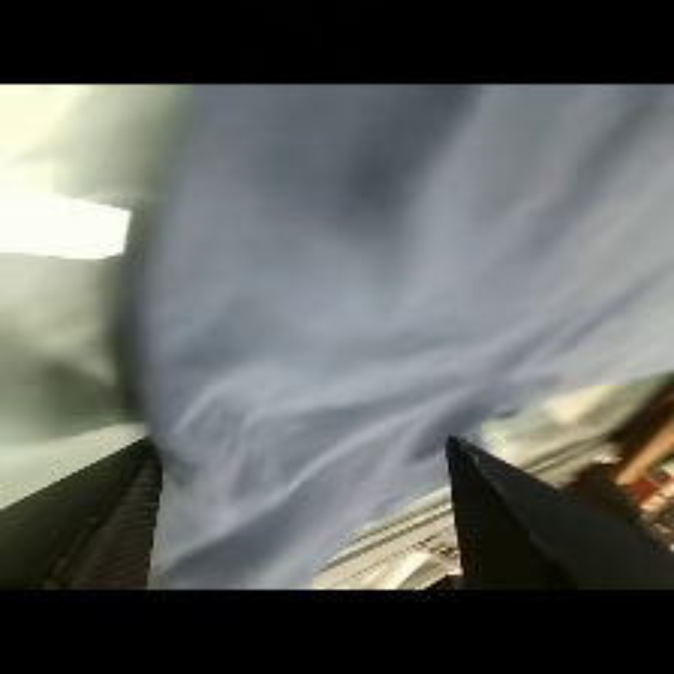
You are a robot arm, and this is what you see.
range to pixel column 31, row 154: 4.4 inches
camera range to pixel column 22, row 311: 5.3 inches
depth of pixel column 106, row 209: 5.0 inches
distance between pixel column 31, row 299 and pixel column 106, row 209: 0.9 inches
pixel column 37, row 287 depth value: 5.2 inches
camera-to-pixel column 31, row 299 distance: 5.2 inches
